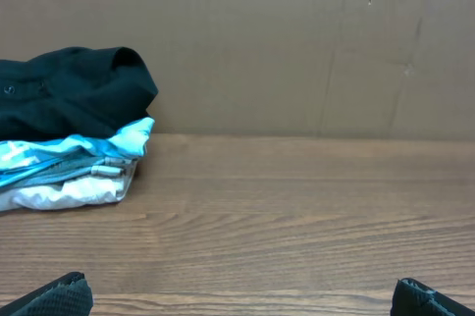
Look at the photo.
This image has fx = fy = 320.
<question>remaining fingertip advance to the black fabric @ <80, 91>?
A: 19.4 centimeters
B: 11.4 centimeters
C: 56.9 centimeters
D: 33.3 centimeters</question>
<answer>D: 33.3 centimeters</answer>
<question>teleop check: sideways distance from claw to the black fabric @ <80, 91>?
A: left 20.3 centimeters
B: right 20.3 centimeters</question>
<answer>A: left 20.3 centimeters</answer>
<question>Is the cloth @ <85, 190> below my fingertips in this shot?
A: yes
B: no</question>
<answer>B: no</answer>
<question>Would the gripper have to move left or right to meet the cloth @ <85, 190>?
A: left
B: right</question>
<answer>A: left</answer>
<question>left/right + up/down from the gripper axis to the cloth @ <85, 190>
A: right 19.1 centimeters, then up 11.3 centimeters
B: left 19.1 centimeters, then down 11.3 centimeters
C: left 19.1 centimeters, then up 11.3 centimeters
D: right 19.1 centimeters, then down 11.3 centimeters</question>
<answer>B: left 19.1 centimeters, then down 11.3 centimeters</answer>
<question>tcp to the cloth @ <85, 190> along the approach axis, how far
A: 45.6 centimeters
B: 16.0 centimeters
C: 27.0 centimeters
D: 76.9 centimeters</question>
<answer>C: 27.0 centimeters</answer>
